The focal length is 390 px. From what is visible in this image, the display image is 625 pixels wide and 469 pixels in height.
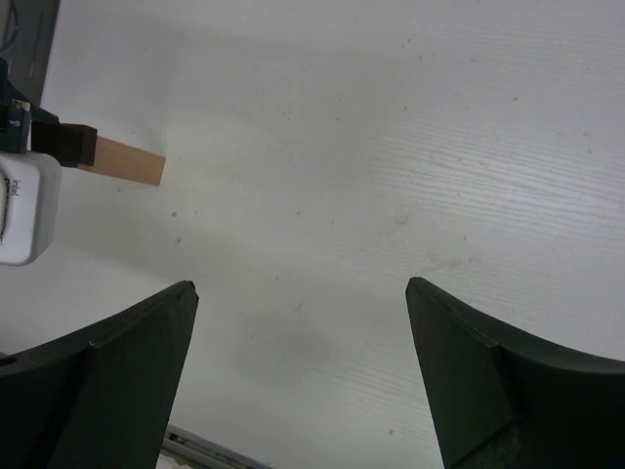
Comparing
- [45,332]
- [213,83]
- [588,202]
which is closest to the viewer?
[588,202]

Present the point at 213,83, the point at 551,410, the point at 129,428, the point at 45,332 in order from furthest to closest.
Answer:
the point at 45,332 → the point at 213,83 → the point at 129,428 → the point at 551,410

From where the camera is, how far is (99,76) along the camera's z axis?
0.405 meters

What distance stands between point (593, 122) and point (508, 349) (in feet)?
0.992

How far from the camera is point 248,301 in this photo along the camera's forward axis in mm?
365

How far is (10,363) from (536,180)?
0.338 m

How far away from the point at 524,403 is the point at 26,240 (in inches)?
6.31

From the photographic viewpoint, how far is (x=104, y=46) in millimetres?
403

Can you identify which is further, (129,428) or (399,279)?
(399,279)

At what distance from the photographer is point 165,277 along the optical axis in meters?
0.386

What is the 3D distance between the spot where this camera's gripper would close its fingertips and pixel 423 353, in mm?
50

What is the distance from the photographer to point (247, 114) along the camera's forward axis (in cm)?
36.5

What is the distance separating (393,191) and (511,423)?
0.275m

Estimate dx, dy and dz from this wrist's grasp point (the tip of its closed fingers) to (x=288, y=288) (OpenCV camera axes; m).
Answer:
(-0.019, 0.028, 0.206)

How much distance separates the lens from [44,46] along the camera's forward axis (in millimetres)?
418

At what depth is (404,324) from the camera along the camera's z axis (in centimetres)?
33.1

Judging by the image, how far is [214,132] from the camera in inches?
14.67

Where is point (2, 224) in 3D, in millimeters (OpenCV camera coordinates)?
(-109, -5, 133)

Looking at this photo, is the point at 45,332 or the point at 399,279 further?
the point at 45,332

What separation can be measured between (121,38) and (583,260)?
1.572 ft

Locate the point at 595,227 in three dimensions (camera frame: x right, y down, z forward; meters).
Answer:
(0.218, -0.008, 0.296)

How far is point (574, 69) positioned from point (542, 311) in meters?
0.191

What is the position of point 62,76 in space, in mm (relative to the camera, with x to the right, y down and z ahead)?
(-276, -175, 416)

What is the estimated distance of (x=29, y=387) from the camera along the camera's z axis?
0.064 meters

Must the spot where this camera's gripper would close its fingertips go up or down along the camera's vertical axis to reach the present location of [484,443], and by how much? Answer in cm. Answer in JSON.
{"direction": "down", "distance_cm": 2.5}

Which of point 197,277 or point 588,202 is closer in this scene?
point 588,202

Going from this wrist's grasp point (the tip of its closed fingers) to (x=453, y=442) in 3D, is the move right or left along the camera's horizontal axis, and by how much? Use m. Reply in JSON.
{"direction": "right", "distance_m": 0.042}
